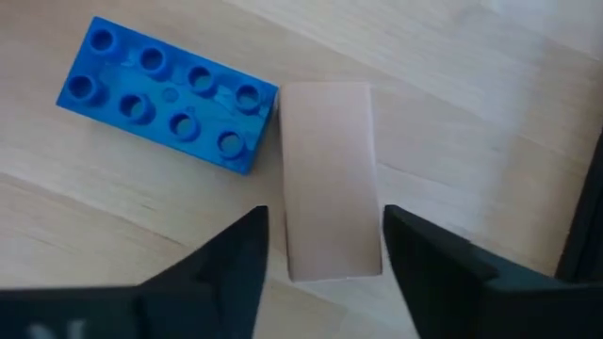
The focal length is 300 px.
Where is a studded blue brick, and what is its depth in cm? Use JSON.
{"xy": [166, 89], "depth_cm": 9.8}
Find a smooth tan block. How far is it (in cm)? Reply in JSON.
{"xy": [329, 179], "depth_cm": 9.4}
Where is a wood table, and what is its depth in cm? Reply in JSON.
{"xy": [490, 104], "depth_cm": 13.4}
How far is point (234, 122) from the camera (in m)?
0.100
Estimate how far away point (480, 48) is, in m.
0.135
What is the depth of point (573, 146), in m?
0.137
